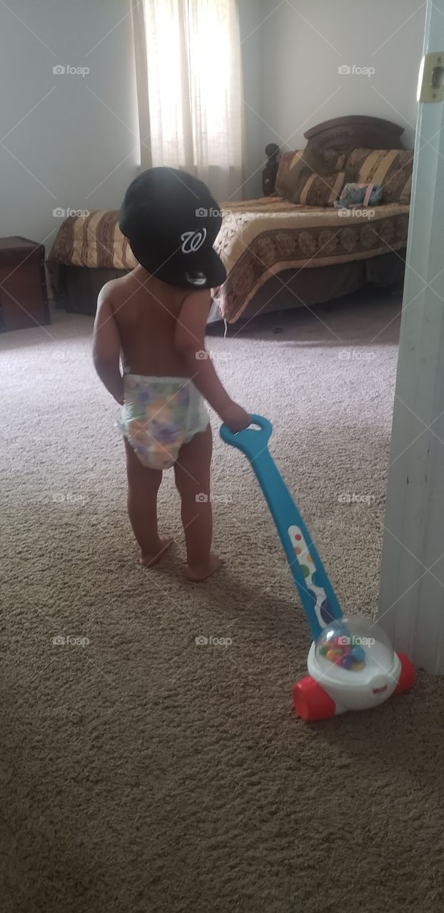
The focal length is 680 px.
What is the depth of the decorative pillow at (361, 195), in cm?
401.6
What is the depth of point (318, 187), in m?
4.270
